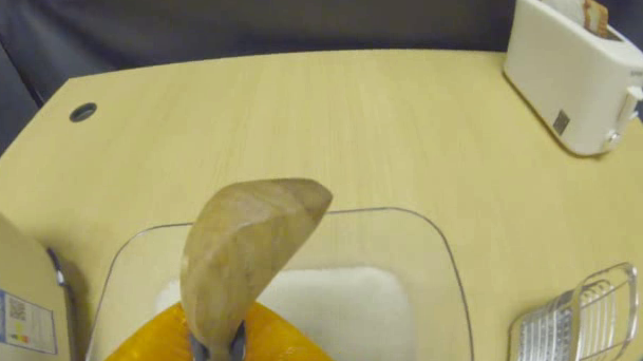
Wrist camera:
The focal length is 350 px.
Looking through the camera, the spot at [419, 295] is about 26.5 centimetres away.
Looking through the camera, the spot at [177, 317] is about 11.4 centimetres away.
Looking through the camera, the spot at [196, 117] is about 45.5 centimetres away.
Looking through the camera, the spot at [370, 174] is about 36.3 centimetres away.
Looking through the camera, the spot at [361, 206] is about 33.6 centimetres away.
